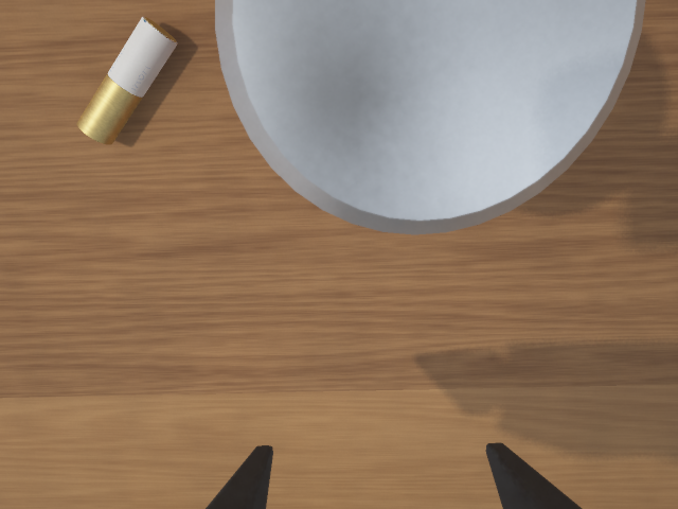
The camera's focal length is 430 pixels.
Query: Along the viewing direction, how far away is the can at 424,99? A rough figure will do.
Result: Its depth is about 7 cm.
Query: What's the range from the camera to the spot at 433,443? A rough figure will do.
Result: 24 cm or so.
Query: Looking at this photo, what's the depth of the battery at 127,82? A rough figure will do.
Result: I'd estimate 16 cm.
Query: How far away does the spot at 30,63 sit from the point where this was shot? A rough figure will do.
Result: I'd say 17 cm.
Query: The spot at 71,288 — depth? A rough figure will do.
Result: It's 21 cm away.
Query: How far are the can at 424,99 and the battery at 127,82 from each other? A rough figure will do.
Result: Roughly 14 cm in a straight line.
Query: If I'm looking through this camera, how far away is the spot at 78,402? A rough figure will do.
Result: Close to 23 cm.
